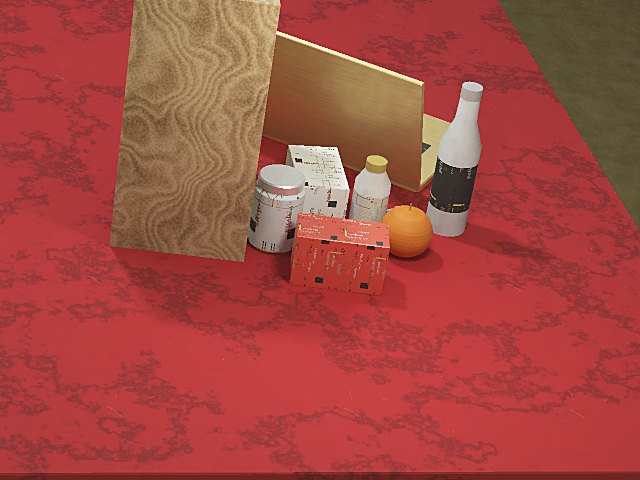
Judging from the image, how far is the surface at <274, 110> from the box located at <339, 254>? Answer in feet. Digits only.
1.3
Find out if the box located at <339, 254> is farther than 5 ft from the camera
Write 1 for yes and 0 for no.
1
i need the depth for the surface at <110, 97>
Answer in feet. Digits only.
10.1
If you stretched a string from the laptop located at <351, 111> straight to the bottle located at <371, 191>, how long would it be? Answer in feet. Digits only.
0.6
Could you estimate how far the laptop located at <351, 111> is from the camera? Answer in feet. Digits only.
9.5
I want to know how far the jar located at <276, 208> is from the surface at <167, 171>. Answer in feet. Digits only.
0.5
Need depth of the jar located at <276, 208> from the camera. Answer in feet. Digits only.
8.9
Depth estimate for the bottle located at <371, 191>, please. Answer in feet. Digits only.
9.1
